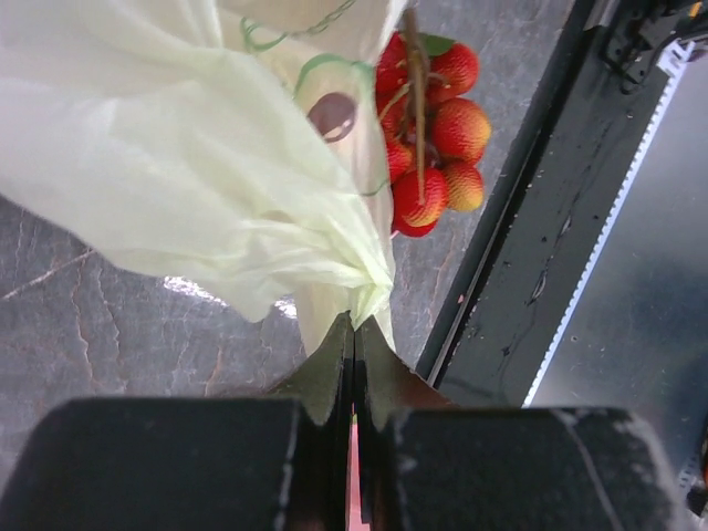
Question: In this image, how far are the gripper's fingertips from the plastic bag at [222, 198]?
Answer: 6.0 cm, roughly.

